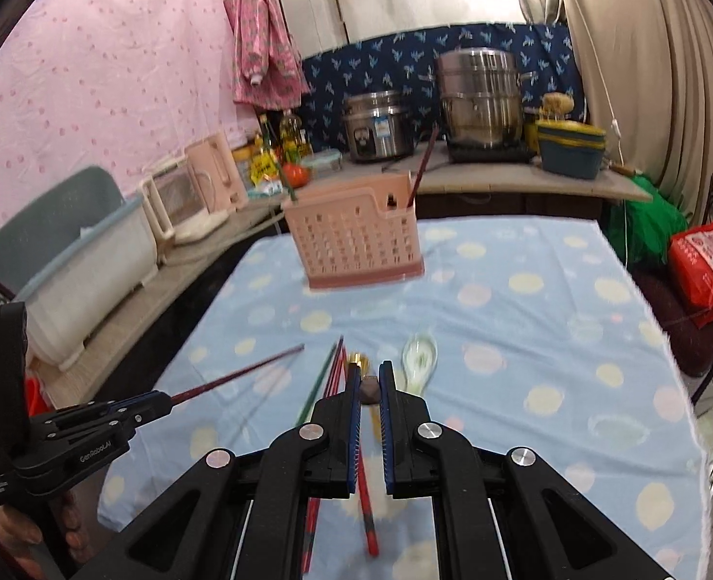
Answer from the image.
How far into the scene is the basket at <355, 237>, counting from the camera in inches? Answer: About 16.5 inches.
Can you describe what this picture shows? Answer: Black gripper arms reach over a cloth-covered table with chopsticks, a pale spoon and a pink basket, in a kitchen with cookware on the counter behind.
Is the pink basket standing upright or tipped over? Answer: Standing upright
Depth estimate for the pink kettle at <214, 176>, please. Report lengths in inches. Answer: About 29.1 inches.
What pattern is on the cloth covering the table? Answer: It has pale yellow, white and pinkish dots on a light blue background.
